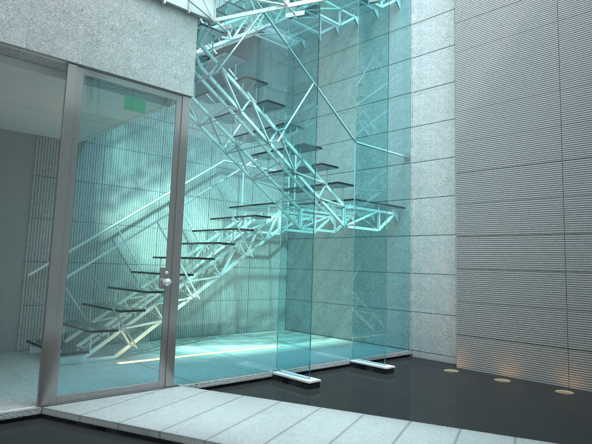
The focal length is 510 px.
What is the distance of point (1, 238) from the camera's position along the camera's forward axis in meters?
4.61

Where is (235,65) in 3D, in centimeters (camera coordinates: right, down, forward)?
(-48, -110, 406)

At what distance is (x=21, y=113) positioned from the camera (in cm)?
416

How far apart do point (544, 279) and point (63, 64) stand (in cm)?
403

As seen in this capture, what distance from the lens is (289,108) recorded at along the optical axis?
14.3ft

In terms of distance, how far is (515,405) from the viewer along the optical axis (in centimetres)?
353

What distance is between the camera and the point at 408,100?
5.71 m

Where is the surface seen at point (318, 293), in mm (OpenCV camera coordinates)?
(197, 794, 4532)

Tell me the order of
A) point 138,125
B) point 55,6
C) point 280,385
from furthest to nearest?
1. point 280,385
2. point 138,125
3. point 55,6

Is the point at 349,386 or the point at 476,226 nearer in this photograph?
the point at 349,386

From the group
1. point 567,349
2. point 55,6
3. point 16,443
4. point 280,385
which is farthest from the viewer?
point 567,349

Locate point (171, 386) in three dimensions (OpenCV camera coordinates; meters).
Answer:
(-0.85, 1.24, 3.49)

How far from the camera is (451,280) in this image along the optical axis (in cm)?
517

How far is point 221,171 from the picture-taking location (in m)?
3.90

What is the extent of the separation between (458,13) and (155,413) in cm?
461

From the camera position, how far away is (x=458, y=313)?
192 inches

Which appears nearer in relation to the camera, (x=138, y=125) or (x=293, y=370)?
(x=138, y=125)

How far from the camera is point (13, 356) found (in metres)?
4.39

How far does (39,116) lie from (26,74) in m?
1.03

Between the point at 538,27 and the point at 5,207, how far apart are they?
5.09 m

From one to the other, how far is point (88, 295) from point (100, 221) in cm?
46

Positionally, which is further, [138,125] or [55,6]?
[138,125]

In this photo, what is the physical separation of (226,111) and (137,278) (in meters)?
1.44
